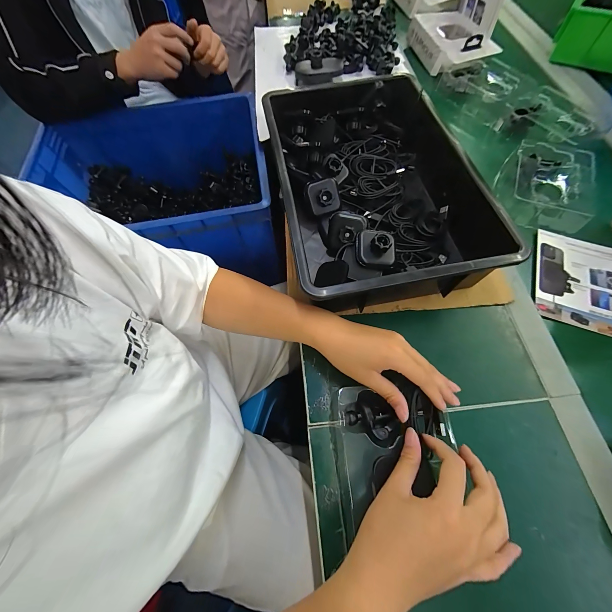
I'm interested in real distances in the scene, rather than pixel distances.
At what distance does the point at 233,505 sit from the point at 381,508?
268 millimetres

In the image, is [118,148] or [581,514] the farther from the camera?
[118,148]

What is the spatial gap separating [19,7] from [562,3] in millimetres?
1601

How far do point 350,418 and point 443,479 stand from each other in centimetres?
10.3

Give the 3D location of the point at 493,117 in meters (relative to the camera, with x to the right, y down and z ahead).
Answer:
(0.403, -0.405, 0.563)

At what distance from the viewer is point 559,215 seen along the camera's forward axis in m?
0.438

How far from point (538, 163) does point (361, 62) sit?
467 mm

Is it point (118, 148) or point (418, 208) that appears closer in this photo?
point (418, 208)

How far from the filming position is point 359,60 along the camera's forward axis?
2.069ft

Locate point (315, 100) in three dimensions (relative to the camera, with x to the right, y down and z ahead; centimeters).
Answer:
(1.6, -36.5, 46.6)

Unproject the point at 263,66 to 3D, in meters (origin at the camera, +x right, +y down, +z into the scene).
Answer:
(-0.120, -0.681, 0.746)

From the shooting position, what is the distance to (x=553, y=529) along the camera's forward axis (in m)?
0.272

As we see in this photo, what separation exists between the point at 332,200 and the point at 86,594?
1.578ft

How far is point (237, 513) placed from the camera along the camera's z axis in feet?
1.260

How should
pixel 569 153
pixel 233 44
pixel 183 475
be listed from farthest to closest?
pixel 233 44
pixel 569 153
pixel 183 475

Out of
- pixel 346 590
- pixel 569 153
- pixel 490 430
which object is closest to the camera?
pixel 346 590

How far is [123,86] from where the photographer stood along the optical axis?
640 millimetres

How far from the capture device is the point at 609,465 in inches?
11.65

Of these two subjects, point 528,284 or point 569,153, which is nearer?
point 528,284

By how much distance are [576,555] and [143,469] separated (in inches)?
16.87

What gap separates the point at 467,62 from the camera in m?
0.599

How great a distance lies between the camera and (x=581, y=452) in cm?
30.3

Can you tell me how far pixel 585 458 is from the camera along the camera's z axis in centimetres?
30.0
